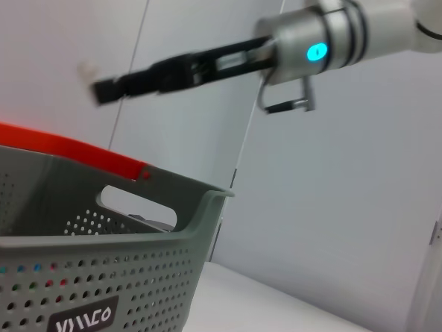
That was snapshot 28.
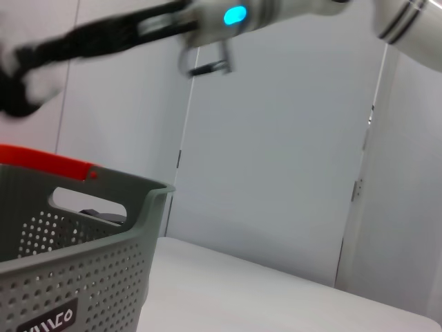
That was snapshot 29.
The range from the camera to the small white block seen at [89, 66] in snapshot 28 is 0.56 m.
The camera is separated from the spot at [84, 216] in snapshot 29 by 0.51 m.
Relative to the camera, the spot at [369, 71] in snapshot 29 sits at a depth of 0.87 m.
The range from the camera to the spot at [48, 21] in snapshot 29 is 0.56 m.
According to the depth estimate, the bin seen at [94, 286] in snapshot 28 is 0.28 m from the camera.
